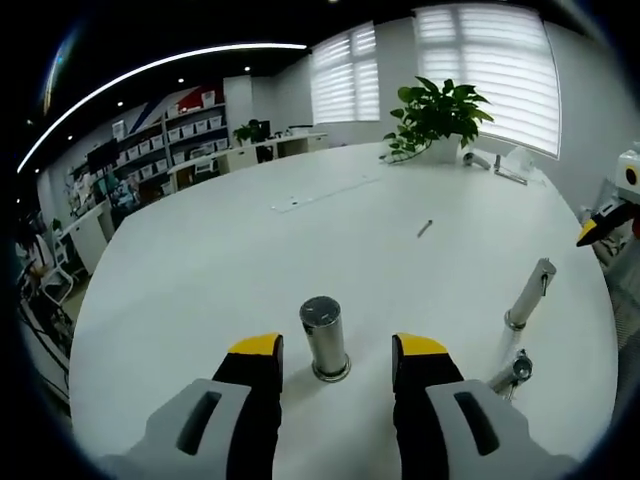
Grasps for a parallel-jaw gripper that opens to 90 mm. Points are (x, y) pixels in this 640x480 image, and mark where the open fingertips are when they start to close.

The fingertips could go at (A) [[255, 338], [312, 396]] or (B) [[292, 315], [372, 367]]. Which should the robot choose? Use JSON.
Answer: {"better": "B", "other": "misses"}

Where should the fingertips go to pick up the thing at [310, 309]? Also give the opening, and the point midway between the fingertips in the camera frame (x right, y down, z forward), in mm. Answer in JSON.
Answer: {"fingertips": [[290, 349], [361, 337]], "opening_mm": 41, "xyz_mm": [-4, 56, 111]}

